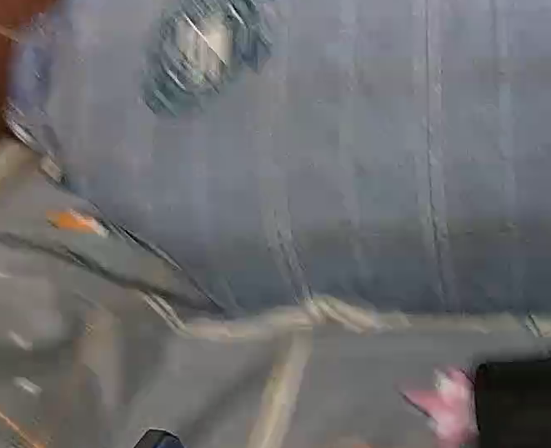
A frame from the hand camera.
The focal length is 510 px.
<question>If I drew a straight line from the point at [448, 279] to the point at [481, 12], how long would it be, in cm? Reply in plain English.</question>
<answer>I get 28.2 centimetres.</answer>
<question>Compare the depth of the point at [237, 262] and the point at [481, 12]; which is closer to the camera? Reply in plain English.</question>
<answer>The point at [481, 12] is nearer.</answer>
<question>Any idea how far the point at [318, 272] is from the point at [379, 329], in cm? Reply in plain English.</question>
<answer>The distance is about 9.0 centimetres.</answer>
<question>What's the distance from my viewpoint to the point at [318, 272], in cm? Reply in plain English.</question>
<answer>53.3 centimetres.</answer>
